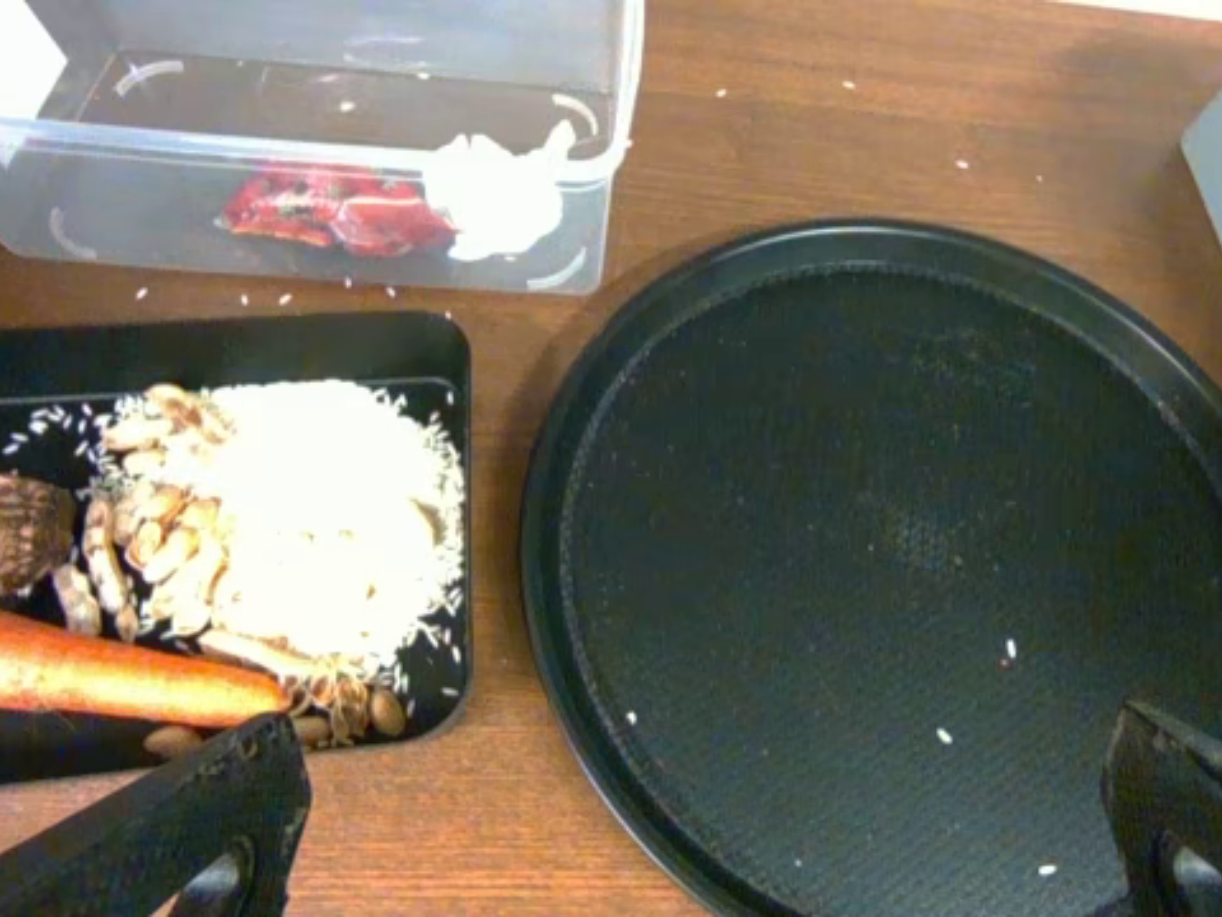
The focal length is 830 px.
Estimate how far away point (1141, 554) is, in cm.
39.3
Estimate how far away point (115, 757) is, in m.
0.305
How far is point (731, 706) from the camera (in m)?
0.339
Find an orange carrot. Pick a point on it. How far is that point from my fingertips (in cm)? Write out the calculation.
Where the fingertips would meet: pixel (704, 753), depth ≈ 9.5 cm
Orange carrot: pixel (87, 668), depth ≈ 29.7 cm
Forward = object depth - fingertip depth = 29.7 - 9.5 = 20.2 cm
Right of the fingertips ≈ -22.6 cm
Down from the fingertips ≈ 4.2 cm
Total distance = sqrt(forward^2 + right^2 + down^2) = sqrt(20.2^2 + (-22.6)^2 + 4.2^2) = 30.6 cm
